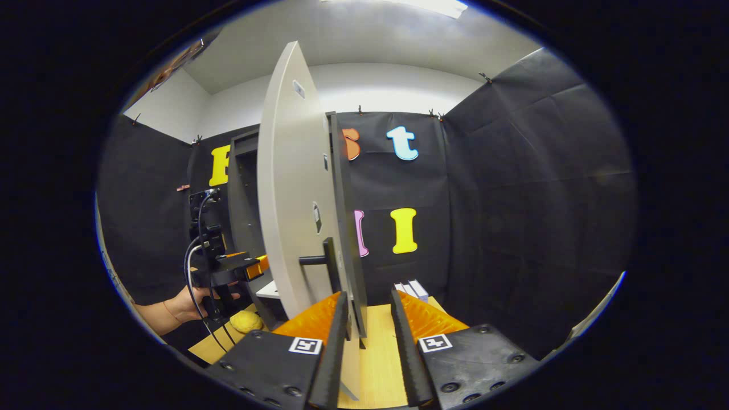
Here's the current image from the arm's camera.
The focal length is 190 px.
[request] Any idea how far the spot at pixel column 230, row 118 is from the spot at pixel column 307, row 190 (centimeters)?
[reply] 131.5 centimeters
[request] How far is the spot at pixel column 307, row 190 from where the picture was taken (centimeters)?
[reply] 22.6 centimeters
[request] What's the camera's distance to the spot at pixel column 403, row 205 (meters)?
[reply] 1.142 meters
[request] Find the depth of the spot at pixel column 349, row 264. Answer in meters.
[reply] 0.488 meters
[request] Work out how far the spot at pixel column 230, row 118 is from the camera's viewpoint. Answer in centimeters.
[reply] 88.3 centimeters
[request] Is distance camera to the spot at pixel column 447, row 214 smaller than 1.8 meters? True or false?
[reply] True
